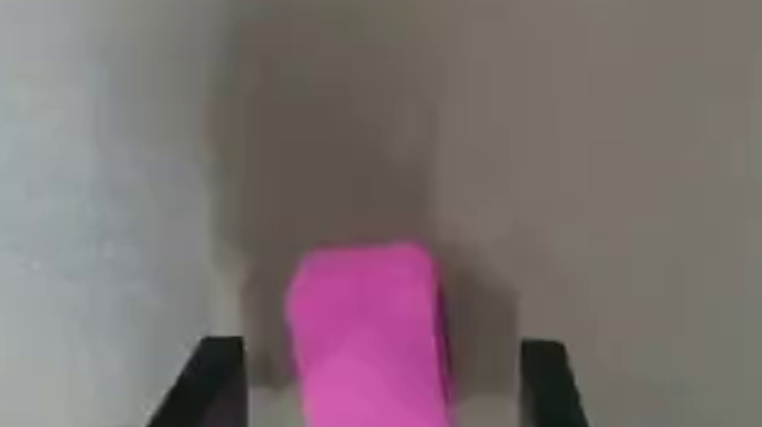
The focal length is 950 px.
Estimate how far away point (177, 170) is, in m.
0.160
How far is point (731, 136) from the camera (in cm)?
15.4
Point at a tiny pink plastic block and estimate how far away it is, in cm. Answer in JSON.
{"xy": [363, 305], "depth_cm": 15.0}
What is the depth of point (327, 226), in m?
0.161
